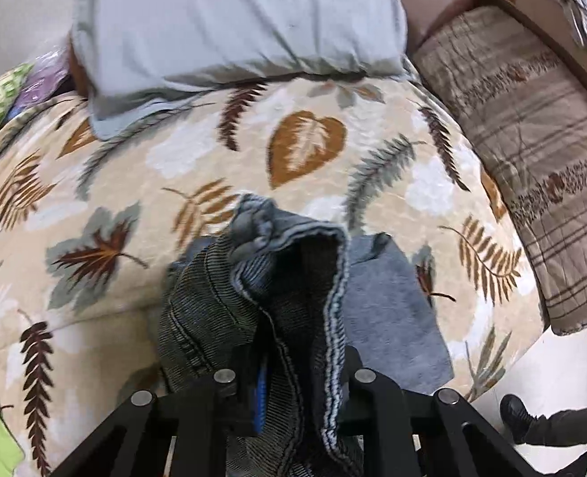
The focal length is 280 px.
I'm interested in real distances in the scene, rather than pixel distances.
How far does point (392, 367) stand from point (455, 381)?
0.379 feet

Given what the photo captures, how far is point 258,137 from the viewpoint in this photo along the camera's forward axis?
14.79 inches

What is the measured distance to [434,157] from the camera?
1.379 ft

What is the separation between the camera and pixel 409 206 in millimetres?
363

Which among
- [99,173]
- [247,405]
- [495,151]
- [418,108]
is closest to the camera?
[247,405]

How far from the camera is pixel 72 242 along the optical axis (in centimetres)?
26.2

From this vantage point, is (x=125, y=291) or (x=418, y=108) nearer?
(x=125, y=291)

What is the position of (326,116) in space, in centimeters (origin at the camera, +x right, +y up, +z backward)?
(5.4, 20.1, -42.0)

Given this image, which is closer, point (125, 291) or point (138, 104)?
point (125, 291)

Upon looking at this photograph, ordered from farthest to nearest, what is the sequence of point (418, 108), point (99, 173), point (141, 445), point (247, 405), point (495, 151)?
point (418, 108)
point (495, 151)
point (99, 173)
point (247, 405)
point (141, 445)

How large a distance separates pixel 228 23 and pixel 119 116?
0.728 feet

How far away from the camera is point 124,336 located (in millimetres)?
230

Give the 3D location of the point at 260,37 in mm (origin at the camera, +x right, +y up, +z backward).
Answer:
(-52, 317, -347)

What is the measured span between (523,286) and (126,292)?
1.846 feet

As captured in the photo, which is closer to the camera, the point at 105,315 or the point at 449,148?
the point at 105,315

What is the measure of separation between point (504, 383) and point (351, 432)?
400 mm

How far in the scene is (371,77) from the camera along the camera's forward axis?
0.50 m

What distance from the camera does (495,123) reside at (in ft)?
1.35

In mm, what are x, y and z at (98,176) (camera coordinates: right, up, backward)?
(-273, 91, -309)

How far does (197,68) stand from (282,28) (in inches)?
5.93

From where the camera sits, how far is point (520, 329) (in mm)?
301

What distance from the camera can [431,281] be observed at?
314mm

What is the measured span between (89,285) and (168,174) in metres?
0.17
